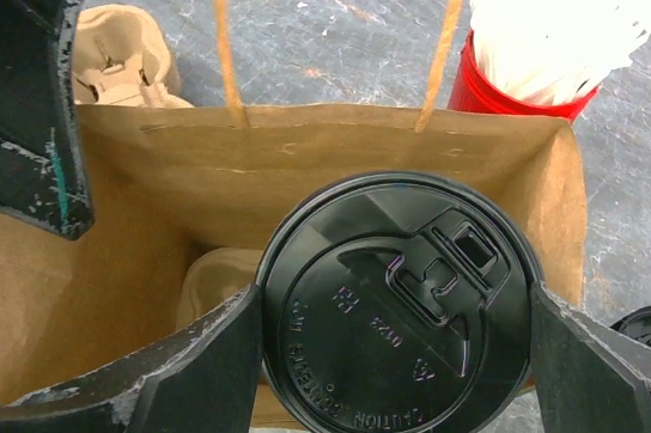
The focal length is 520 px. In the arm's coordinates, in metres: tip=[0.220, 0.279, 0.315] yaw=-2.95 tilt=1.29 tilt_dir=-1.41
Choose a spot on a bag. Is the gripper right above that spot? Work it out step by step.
Bag: at (202, 172)
Going straight down, the gripper lands at: (397, 299)
Error right in the picture ≈ -0.087 m
Error up in the picture ≈ 0.083 m
Picture right, in the arm's axes = (cos(yaw), sin(yaw)) = (cos(-2.95), sin(-2.95)) = (-0.982, -0.190)
Picture up, in the arm's axes = (-sin(yaw), cos(yaw)) = (0.190, -0.982)
Move = error right × picture right + error up × picture up = -0.087 × (-0.982, -0.190) + 0.083 × (0.190, -0.982) = (0.101, -0.065) m
Goal = tip + move = (0.220, 0.279) + (0.101, -0.065) = (0.321, 0.214) m
Length of the move = √(0.101² + (-0.065)²) = 0.120 m
Lined up (within 0.02 m)? 0.120 ≥ 0.02, so no
